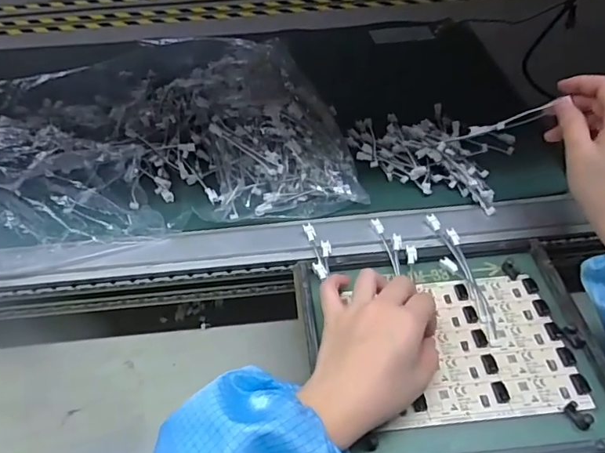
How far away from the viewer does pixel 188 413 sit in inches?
11.45

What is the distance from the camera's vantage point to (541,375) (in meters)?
0.389

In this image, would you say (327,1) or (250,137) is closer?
(250,137)

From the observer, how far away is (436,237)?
48.0 centimetres

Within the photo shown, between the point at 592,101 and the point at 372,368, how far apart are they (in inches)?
11.26

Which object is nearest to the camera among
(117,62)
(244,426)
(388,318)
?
(244,426)

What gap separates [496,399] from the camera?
37.6 cm

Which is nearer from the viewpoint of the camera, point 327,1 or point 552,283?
point 552,283

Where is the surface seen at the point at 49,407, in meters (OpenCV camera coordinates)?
(-0.262, 0.187, 0.488)

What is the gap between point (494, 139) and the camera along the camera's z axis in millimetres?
571

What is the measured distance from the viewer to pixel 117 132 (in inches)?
22.87

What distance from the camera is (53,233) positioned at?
46.0cm

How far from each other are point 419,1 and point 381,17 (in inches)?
7.06

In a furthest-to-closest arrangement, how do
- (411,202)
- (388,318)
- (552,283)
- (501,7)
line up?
1. (501,7)
2. (411,202)
3. (552,283)
4. (388,318)

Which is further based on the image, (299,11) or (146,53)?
(299,11)

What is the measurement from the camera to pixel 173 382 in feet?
1.627

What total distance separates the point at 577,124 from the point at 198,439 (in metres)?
0.375

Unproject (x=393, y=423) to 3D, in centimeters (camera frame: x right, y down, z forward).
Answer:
(7.0, 15.3, 36.9)

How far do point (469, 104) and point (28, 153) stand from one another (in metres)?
0.532

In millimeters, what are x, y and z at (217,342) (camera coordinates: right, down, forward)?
(-93, 128, 521)

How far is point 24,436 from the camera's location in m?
0.468

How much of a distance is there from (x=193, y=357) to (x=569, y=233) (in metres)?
0.403

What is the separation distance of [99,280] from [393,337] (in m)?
0.295
